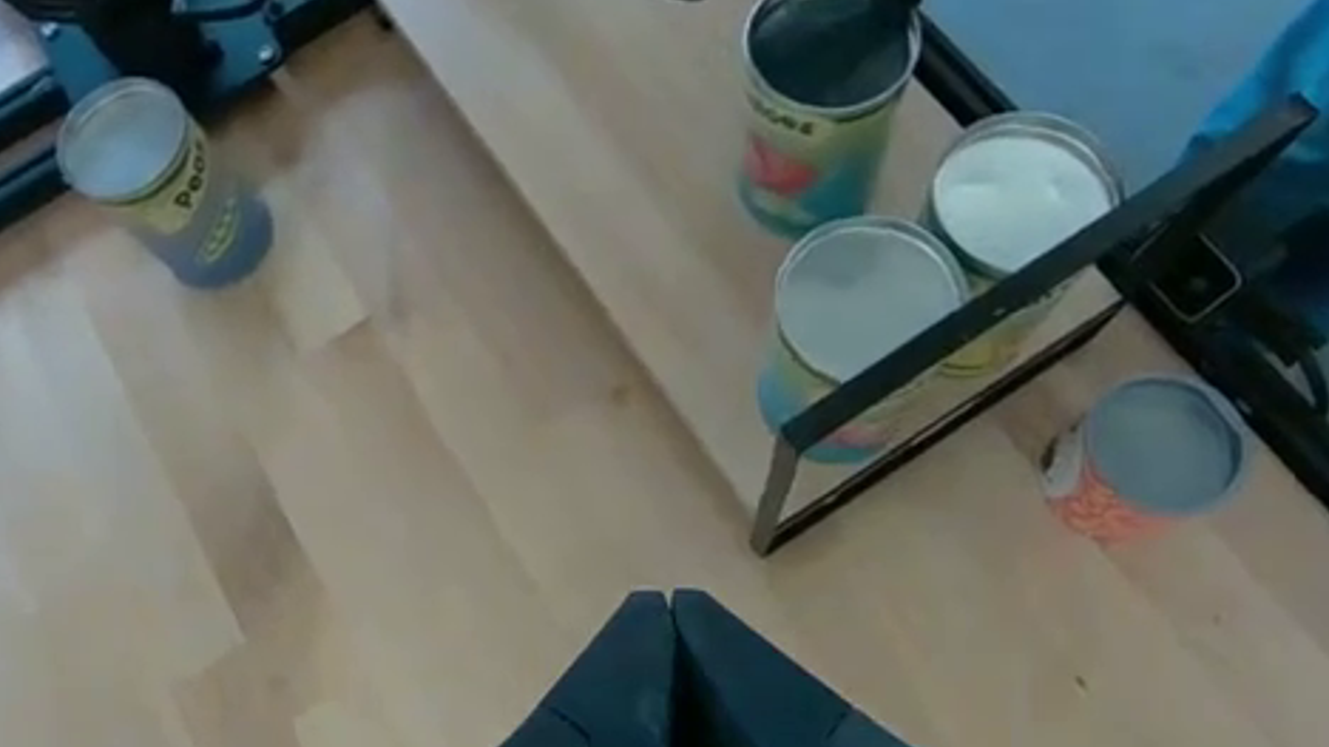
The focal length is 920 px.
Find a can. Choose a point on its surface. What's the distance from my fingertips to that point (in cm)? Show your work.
Where the fingertips would meet: at (661, 630), depth ≈ 11.0 cm
Can: at (830, 32), depth ≈ 36.3 cm
Forward = object depth − fingertip depth = 36.3 − 11.0 = 25.3 cm
Right of the fingertips ≈ 9.1 cm
Down from the fingertips ≈ -19.3 cm
Straight-line distance = √(forward² + right² + down²) = √(25.3² + 9.1² + (-19.3)²) = 33.1 cm
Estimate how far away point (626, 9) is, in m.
0.499
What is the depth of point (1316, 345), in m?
0.411
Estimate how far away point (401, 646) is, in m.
0.462
